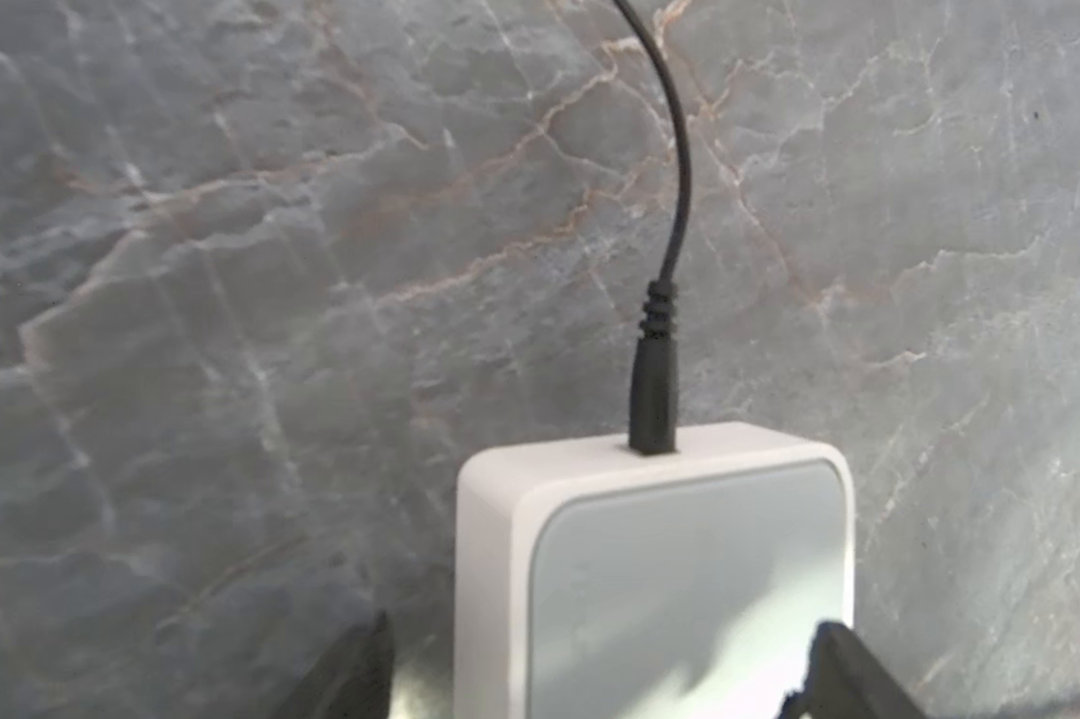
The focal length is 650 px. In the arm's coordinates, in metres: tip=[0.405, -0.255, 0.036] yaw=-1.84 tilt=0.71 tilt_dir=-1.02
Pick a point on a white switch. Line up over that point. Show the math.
White switch: pixel (645, 630)
Spot straight below the gripper: (577, 671)
Error right in the image: about 0.009 m
Error up in the image: about 0.005 m
Image right, in the arm's axes = (cos(yaw), sin(yaw)) = (cos(-1.84), sin(-1.84)) = (-0.266, -0.964)
Image up, in the arm's axes = (-sin(yaw), cos(yaw)) = (0.964, -0.266)
Move = error right * image right + error up * image up = 0.009 * (-0.266, -0.964) + 0.005 * (0.964, -0.266) = (0.002, -0.010) m
New position = tip + move = (0.405, -0.255) + (0.002, -0.010) = (0.407, -0.265) m
Length of the move = sqrt(0.002^2 + (-0.010)^2) = 0.010 m
Lined up to begin with (within 0.02 m)? 0.010 < 0.02, so yes
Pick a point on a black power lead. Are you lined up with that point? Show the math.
Black power lead: pixel (650, 399)
Spot straight below the gripper: (577, 671)
Error right in the image: about 0.016 m
Error up in the image: about 0.035 m
Image right, in the arm's axes = (cos(yaw), sin(yaw)) = (cos(-1.84), sin(-1.84)) = (-0.266, -0.964)
Image up, in the arm's axes = (-sin(yaw), cos(yaw)) = (0.964, -0.266)
Move = error right * image right + error up * image up = 0.016 * (-0.266, -0.964) + 0.035 * (0.964, -0.266) = (0.029, -0.025) m
New position = tip + move = (0.405, -0.255) + (0.029, -0.025) = (0.434, -0.280) m
Length of the move = sqrt(0.029^2 + (-0.025)^2) = 0.038 m
Lined up (within 0.02 m)? 0.038 >= 0.02, so no
